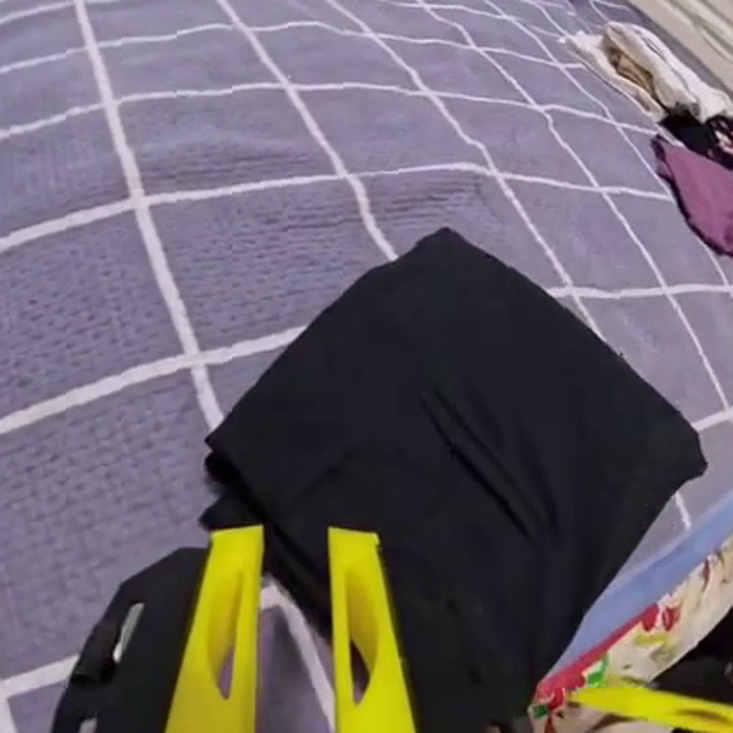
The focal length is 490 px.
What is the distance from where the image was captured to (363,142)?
56.1 cm

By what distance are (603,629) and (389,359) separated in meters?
0.296

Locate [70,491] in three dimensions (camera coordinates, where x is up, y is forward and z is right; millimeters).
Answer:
(-74, 286, -202)

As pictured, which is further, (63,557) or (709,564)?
(709,564)

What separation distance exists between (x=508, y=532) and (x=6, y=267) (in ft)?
1.577

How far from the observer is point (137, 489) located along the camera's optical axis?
0.980 ft

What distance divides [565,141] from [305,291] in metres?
0.573

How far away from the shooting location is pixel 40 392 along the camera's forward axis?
1.033 feet

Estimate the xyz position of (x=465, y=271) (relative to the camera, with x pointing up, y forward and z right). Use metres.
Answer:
(0.095, 0.486, 0.096)

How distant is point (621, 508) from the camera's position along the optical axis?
383 mm

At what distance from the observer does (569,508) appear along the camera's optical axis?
38.2cm

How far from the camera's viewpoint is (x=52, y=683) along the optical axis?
219 millimetres

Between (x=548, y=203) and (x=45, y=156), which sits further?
(x=548, y=203)

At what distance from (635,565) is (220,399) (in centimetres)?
39.5

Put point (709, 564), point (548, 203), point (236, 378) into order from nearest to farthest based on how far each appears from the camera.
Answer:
point (236, 378), point (709, 564), point (548, 203)

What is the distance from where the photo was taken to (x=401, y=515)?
0.338 metres

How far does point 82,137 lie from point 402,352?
404 millimetres

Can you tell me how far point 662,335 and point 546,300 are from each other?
212 mm

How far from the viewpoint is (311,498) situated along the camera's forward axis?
0.319m

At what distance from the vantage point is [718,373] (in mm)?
603

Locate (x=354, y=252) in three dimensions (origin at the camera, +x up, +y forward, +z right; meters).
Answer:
(0.108, 0.466, -0.010)

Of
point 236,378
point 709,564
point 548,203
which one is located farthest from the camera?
point 548,203

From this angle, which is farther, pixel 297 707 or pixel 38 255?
pixel 38 255
